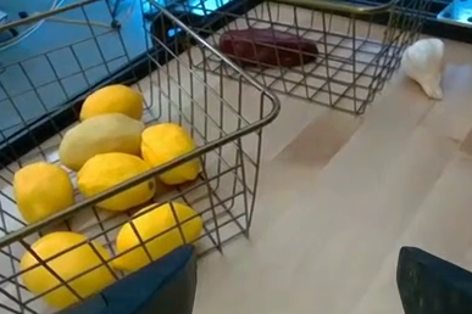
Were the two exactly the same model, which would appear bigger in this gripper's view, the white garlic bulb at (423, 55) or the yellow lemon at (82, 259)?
the yellow lemon
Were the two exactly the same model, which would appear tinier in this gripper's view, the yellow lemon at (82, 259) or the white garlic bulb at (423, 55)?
the white garlic bulb
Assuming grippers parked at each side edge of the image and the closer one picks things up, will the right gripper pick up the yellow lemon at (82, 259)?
no
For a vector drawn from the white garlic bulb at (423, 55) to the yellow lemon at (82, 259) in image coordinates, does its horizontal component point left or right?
left
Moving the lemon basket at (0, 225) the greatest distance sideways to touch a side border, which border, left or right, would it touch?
right
